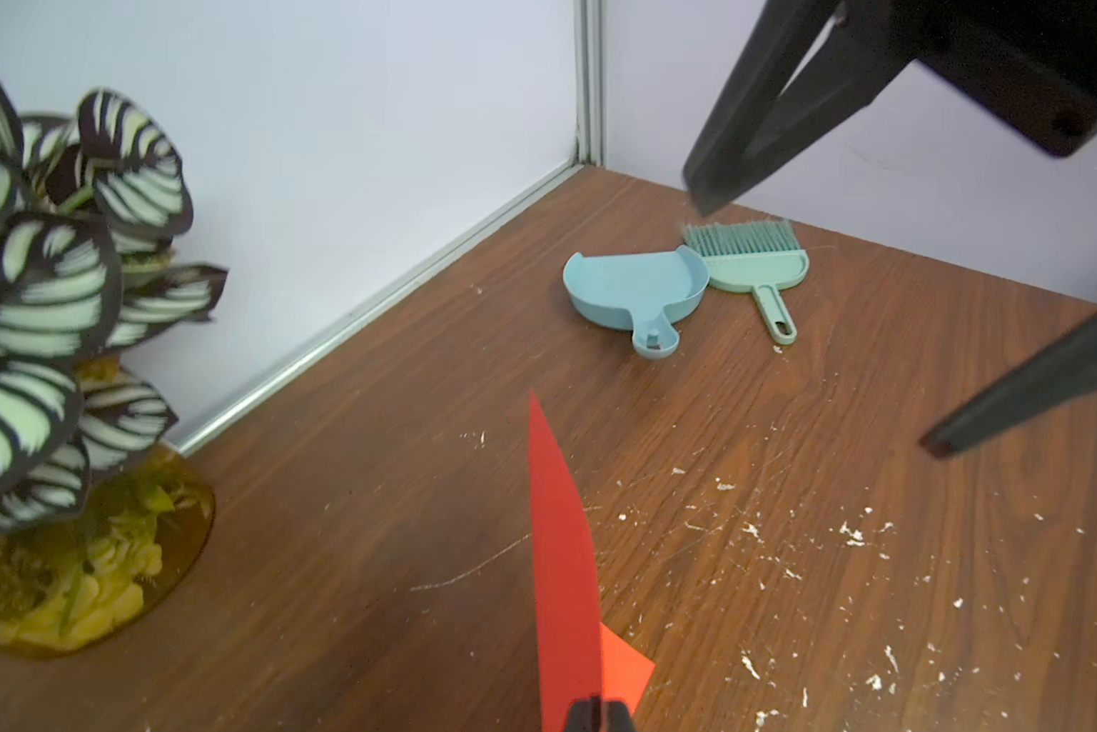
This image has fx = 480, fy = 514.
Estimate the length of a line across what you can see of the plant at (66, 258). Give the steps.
True span ~ 16.5 cm
Opposite edges: (66, 117), (66, 518)
Span in pixels = 518 - 117 = 401 px
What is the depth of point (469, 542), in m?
0.332
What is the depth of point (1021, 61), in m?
0.118
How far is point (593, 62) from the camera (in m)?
0.632
